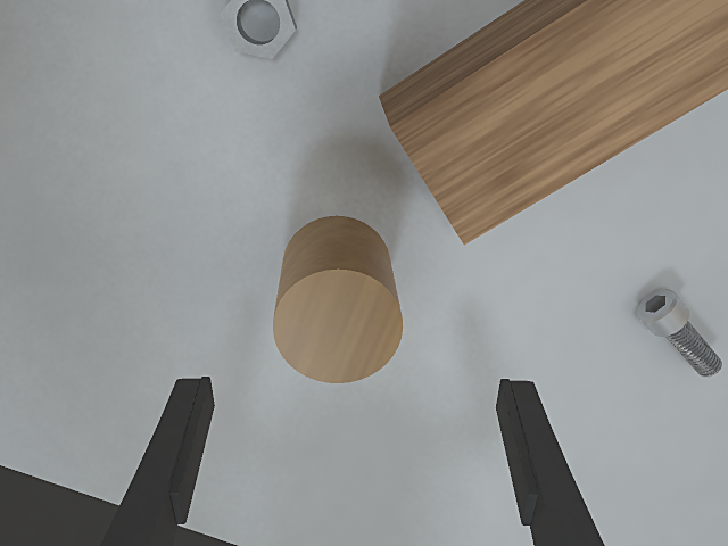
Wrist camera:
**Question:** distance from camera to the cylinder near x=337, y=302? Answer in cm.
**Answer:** Around 20.0 cm.

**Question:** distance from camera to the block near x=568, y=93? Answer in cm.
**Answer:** Around 17.7 cm.

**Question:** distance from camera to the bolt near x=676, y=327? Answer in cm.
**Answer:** Around 24.4 cm.

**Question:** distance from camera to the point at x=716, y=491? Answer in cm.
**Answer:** Around 29.8 cm.

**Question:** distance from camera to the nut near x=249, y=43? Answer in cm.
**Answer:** Around 20.3 cm.

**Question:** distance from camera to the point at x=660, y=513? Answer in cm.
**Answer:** Around 30.2 cm.

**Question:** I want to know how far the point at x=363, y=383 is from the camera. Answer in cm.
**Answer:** Around 26.7 cm.

